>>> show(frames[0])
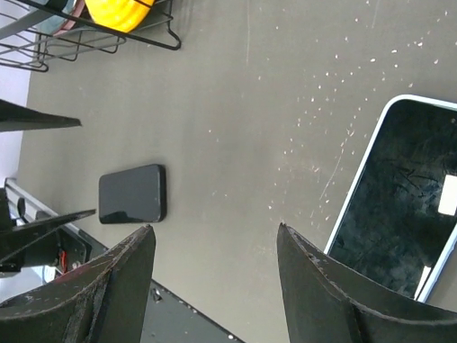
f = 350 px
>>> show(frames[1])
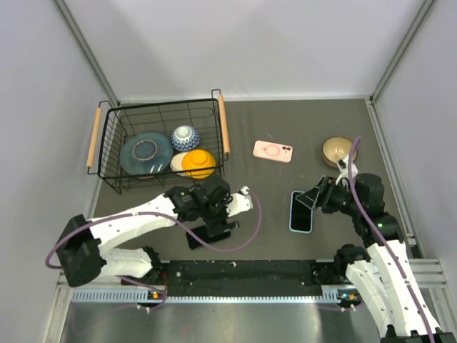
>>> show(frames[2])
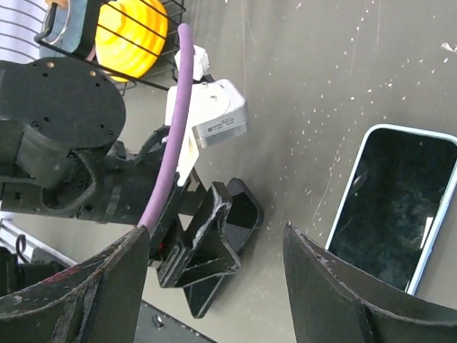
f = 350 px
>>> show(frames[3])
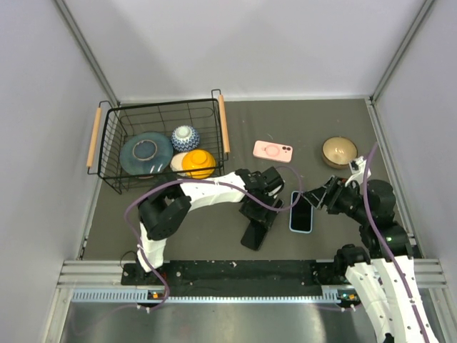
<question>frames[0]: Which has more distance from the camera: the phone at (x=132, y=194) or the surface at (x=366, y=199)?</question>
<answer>The phone at (x=132, y=194).</answer>
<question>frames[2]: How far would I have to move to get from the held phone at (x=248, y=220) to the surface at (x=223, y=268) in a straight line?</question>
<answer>6.5 centimetres.</answer>
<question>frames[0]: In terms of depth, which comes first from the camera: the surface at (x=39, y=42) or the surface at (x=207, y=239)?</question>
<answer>The surface at (x=207, y=239).</answer>
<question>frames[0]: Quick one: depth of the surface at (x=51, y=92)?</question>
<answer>65.5 centimetres.</answer>
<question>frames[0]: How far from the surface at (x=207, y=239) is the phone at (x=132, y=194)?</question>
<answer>13.9 centimetres.</answer>
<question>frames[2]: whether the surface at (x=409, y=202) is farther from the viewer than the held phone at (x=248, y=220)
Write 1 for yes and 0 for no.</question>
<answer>0</answer>
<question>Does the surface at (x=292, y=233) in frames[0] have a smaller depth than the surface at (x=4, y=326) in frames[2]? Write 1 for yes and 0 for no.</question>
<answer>0</answer>
